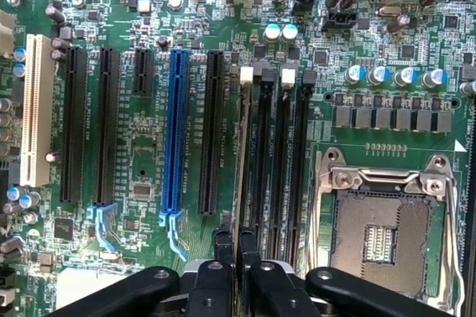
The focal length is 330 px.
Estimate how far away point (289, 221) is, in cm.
18.2
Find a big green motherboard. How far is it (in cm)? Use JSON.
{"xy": [140, 152], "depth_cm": 19.4}
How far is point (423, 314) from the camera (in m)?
0.08
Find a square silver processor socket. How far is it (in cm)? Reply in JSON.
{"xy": [384, 236], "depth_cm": 17.9}
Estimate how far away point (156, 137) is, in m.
0.19
